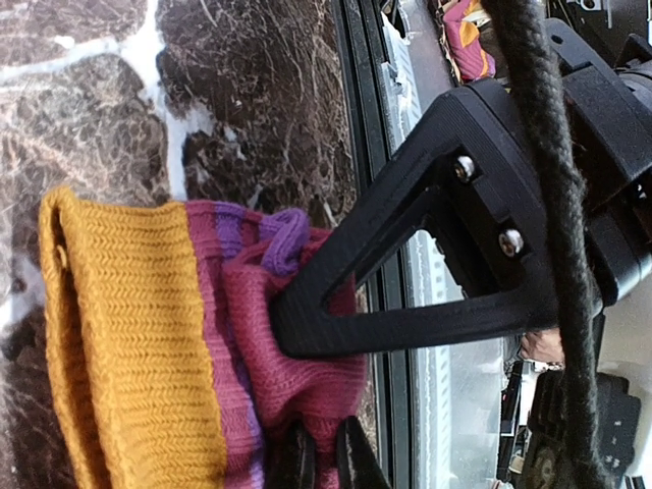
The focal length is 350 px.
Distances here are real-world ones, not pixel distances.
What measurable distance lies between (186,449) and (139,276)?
0.130ft

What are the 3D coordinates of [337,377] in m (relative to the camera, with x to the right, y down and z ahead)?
(0.005, 0.033, 0.084)

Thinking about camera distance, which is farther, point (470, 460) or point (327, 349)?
point (470, 460)

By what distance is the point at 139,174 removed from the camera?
0.077 metres

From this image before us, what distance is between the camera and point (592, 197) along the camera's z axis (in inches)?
2.53

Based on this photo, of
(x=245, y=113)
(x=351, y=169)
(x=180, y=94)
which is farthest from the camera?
(x=351, y=169)

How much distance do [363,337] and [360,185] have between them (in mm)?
107

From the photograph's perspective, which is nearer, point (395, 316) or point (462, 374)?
point (395, 316)

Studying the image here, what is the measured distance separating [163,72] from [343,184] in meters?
0.095

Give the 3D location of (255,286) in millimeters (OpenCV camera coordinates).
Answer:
(-15, 10, 84)

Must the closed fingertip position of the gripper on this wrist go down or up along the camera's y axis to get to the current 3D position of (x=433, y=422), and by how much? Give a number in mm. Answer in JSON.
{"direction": "down", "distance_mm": 73}

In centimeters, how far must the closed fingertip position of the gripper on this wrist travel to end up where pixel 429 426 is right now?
15.6

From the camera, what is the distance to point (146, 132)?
3.13 inches

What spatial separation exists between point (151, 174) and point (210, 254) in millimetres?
26

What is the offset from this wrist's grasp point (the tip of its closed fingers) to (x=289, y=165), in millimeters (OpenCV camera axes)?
(-12, -82, 37)

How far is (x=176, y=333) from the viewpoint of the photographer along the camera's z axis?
0.072m

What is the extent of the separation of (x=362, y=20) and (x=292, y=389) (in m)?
0.240

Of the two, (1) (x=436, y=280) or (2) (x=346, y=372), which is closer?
(2) (x=346, y=372)

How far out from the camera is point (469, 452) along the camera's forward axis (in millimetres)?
315

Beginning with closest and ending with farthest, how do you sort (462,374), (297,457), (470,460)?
(297,457) < (462,374) < (470,460)

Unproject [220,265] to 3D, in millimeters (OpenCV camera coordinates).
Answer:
(-25, 5, 86)

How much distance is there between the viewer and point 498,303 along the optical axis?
68mm

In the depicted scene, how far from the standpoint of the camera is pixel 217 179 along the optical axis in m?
0.099

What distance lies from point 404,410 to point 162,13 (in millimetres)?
221

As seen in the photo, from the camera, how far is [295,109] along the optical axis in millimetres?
135

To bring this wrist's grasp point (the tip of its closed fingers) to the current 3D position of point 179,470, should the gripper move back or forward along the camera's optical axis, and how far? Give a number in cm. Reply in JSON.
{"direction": "back", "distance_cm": 2.9}

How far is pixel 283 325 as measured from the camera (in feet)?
0.276
